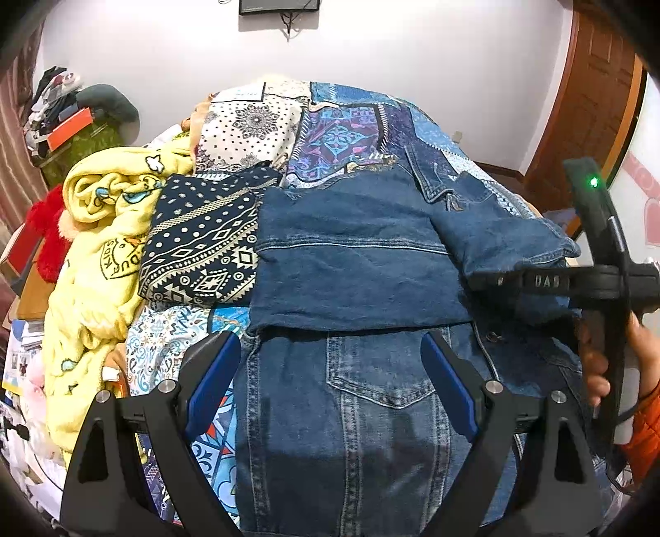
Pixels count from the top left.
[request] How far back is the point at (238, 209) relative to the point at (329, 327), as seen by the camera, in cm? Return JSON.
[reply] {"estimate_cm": 12.7}
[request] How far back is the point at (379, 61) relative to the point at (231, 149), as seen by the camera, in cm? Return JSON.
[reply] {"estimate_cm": 61.5}
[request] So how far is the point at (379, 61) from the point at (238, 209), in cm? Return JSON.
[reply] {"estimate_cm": 137.4}
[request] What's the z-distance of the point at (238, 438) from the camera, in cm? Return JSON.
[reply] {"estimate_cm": 16.5}
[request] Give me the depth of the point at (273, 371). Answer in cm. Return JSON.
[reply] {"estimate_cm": 20.1}
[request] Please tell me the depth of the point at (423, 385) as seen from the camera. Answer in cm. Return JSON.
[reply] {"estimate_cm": 17.6}
